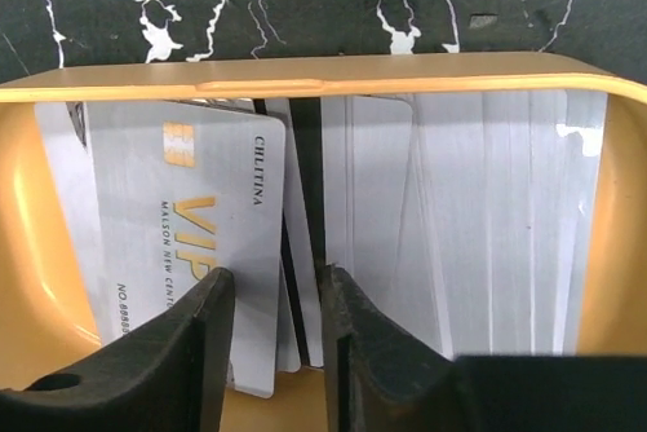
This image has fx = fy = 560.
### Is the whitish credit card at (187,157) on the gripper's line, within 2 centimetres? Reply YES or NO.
NO

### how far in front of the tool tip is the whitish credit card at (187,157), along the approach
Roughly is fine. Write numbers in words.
two centimetres

